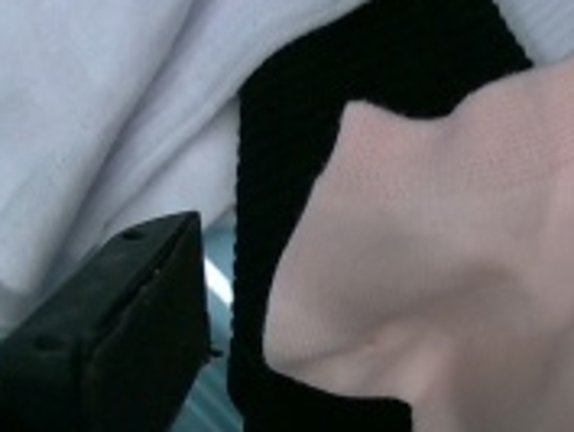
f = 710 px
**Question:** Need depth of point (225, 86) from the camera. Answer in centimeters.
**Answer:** 15

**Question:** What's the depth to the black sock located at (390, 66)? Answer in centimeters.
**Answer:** 14

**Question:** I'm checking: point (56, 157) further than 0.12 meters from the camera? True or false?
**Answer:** True.

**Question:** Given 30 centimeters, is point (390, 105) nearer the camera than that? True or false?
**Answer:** True.

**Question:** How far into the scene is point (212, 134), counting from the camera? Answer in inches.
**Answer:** 6

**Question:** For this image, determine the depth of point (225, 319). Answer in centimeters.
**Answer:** 18

